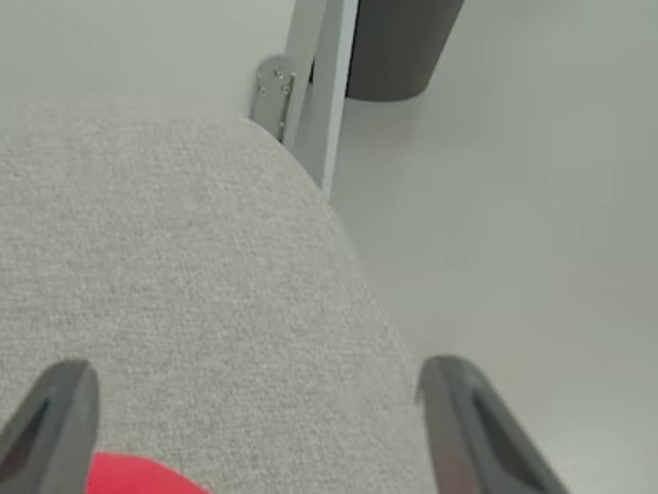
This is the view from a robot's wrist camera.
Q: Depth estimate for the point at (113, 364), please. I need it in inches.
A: 10.4 inches
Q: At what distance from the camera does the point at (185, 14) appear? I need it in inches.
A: 26.0 inches
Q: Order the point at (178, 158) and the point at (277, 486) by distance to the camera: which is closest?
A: the point at (277, 486)
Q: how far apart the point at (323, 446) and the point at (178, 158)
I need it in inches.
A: 5.9 inches
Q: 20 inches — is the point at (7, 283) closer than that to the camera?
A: yes
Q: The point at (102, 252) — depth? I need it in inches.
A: 12.0 inches
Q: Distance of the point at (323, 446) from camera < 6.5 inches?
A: no
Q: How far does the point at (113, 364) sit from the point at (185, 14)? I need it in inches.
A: 17.9 inches
